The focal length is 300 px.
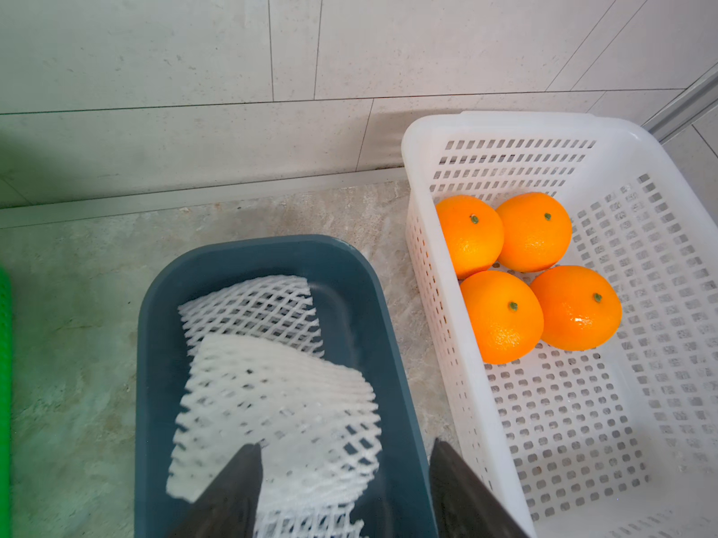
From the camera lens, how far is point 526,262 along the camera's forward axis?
0.29 m

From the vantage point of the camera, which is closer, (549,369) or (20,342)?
(20,342)

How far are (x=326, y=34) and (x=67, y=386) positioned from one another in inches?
12.25

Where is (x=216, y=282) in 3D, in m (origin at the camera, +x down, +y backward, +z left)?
(0.010, -0.226, 0.110)

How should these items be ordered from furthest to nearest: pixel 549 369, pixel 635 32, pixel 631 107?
pixel 631 107 → pixel 635 32 → pixel 549 369

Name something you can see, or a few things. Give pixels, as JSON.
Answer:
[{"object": "blue bin", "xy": [254, 246]}]

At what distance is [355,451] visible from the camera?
182 mm

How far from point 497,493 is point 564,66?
378 mm

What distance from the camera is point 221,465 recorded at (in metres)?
0.15

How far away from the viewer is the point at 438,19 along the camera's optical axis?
0.804 ft

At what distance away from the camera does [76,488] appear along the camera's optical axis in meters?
0.19

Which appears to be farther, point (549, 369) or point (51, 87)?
point (549, 369)

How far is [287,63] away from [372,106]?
0.09 meters

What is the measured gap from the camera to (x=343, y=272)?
0.25 meters

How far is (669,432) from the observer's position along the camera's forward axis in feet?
0.94

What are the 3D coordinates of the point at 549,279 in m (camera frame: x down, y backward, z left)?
(0.009, -0.271, -0.167)

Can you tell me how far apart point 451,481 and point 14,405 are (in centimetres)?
29.9

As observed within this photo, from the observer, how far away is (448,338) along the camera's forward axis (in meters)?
0.24
